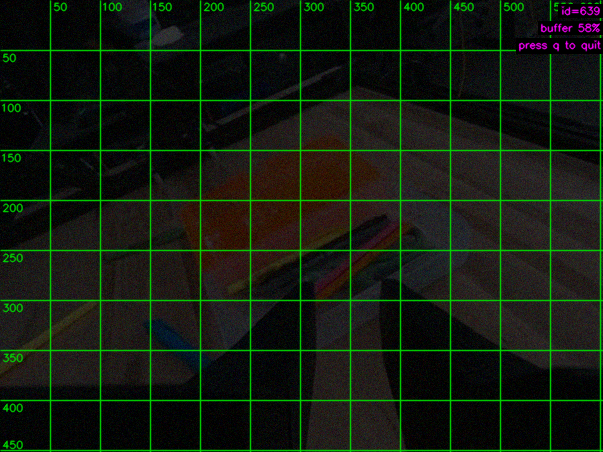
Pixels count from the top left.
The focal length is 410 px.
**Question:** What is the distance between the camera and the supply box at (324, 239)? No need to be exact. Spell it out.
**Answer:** Four hundred thirteen millimetres

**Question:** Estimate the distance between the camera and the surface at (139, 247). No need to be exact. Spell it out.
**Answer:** Five hundred forty-eight millimetres

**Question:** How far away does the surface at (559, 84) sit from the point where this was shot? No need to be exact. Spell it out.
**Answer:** Two thousand four hundred fifty-nine millimetres

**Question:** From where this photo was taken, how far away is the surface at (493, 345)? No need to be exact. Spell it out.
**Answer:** Sixty-seven millimetres

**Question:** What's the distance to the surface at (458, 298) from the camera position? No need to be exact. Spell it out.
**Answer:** Three hundred sixteen millimetres

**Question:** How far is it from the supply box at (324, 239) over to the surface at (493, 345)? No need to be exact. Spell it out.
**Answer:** Three hundred forty-six millimetres

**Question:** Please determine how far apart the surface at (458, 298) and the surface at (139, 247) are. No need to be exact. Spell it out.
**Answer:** Four hundred thirteen millimetres

